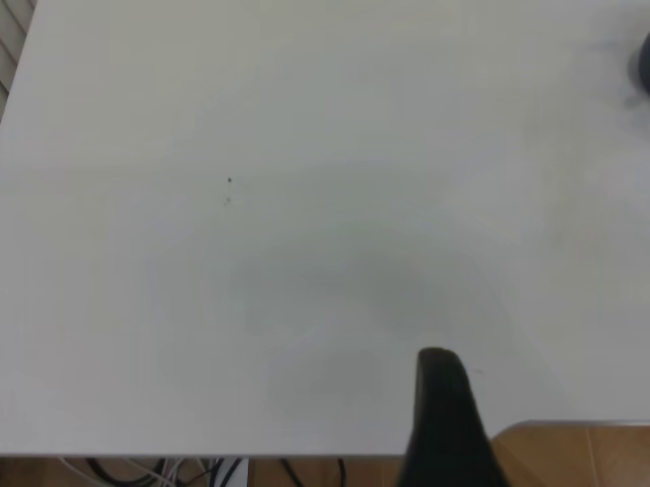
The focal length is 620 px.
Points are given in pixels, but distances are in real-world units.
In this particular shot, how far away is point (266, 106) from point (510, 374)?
1.078ft

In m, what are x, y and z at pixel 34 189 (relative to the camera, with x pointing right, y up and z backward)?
(-0.266, 0.055, -0.562)

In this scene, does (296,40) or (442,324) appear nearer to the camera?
(442,324)

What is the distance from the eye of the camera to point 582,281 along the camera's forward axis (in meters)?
0.516

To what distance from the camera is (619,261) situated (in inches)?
20.61

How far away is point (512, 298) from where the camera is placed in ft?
1.677

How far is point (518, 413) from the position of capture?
47.3 cm

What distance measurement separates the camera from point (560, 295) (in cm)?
51.1

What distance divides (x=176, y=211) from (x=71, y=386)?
0.546 ft

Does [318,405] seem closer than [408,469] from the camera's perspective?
No

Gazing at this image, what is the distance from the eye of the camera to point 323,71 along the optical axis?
612mm

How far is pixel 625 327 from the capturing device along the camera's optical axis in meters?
0.500

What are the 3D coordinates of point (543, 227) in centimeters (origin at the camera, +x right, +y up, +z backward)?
(18.2, 2.0, -53.7)

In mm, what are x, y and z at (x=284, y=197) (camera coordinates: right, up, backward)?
(-42, 48, -554)

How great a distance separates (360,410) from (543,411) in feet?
0.455

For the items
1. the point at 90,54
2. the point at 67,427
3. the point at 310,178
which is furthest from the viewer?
the point at 90,54

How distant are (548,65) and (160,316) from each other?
1.422 feet

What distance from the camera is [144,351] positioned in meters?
0.498

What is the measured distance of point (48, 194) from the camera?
559 mm

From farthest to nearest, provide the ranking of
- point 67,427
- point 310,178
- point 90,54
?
point 90,54, point 310,178, point 67,427

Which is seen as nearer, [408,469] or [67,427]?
[408,469]

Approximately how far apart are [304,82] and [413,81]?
0.349 ft

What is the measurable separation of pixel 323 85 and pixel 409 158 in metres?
0.116
